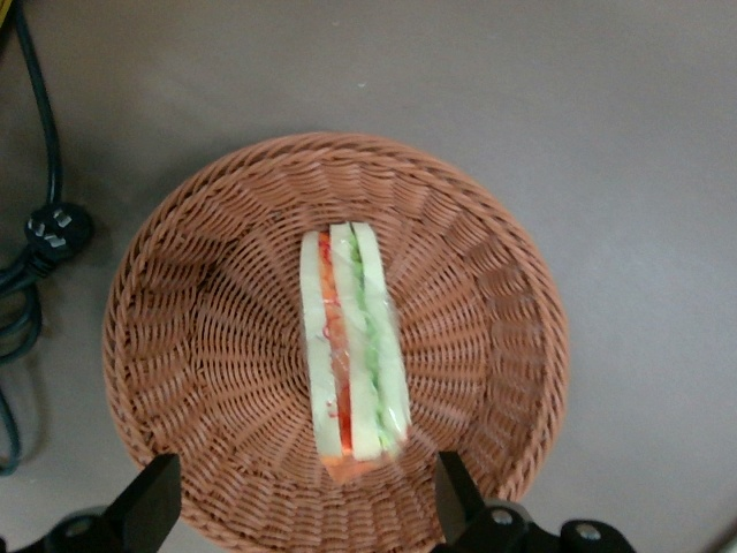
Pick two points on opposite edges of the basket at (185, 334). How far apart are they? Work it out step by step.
Real span ≈ 28.8 cm
Edge pixels: (103, 343), (567, 343)
Span in the image = 567 − 103 = 464 px
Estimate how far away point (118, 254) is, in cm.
32.5
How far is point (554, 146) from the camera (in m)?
0.306
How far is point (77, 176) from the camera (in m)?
0.317
